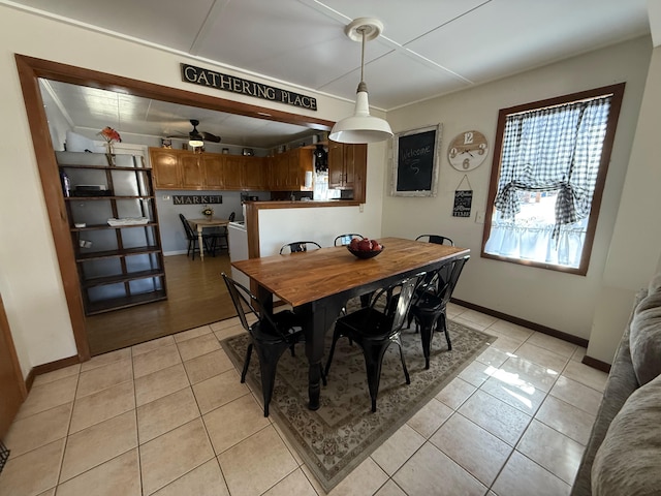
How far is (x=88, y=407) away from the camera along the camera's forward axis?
5.55 feet

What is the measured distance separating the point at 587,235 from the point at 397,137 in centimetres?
235

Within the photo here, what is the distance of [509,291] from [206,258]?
17.6 feet

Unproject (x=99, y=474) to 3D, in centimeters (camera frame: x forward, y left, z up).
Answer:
(129, 113, -111)

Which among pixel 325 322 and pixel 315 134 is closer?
pixel 325 322

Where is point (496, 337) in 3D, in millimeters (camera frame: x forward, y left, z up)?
(2525, -1583, -853)

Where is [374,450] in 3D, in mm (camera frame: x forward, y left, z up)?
(1421, -236, -1085)

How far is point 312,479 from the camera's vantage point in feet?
4.18

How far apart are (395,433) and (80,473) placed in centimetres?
161

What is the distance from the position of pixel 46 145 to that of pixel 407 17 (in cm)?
260

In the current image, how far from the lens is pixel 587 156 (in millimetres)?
2227

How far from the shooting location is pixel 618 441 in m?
0.52

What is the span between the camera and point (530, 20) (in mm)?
1769

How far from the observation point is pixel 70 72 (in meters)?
1.82

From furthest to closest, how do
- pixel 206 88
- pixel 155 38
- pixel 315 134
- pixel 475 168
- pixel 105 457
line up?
pixel 315 134
pixel 475 168
pixel 206 88
pixel 155 38
pixel 105 457

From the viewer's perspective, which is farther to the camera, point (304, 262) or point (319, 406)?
point (304, 262)

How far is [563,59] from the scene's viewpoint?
2.26m

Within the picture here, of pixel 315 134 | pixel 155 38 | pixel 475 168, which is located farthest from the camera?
pixel 315 134

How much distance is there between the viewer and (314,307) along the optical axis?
1419 millimetres

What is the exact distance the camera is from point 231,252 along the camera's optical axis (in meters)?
3.74

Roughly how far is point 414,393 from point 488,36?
2.63m

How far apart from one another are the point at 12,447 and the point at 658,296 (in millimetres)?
3175

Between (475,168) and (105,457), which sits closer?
(105,457)
